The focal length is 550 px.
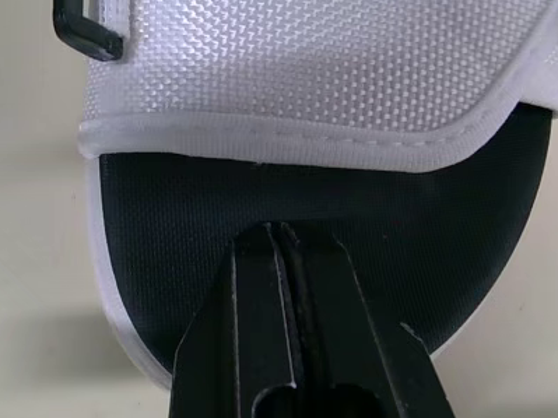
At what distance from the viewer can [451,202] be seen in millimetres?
106

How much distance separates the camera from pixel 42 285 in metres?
0.108

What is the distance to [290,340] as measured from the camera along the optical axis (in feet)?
0.216

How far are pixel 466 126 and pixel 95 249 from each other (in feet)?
0.230

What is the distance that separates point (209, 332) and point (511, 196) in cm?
7.0

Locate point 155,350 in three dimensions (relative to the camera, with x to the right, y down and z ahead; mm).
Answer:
(-23, 26, 101)

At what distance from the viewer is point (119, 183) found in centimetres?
10.1

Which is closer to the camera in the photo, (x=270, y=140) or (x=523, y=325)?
(x=270, y=140)

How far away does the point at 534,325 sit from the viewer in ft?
0.386

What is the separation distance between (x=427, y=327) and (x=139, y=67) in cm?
7.0

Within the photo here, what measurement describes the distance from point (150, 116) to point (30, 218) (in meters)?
0.042

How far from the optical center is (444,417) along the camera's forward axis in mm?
62

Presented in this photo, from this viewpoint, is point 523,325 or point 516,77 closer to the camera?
point 516,77

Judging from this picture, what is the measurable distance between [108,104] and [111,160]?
0.54 inches

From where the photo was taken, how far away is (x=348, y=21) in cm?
9.0

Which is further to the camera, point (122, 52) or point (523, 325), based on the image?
point (523, 325)

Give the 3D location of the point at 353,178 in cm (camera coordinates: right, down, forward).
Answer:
(1.4, -0.6, 10.4)

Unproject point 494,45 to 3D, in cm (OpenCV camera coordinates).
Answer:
(3.6, -2.7, 9.3)

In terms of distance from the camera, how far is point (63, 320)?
0.351 feet

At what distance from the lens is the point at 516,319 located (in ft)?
0.384

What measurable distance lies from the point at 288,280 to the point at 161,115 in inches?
1.37
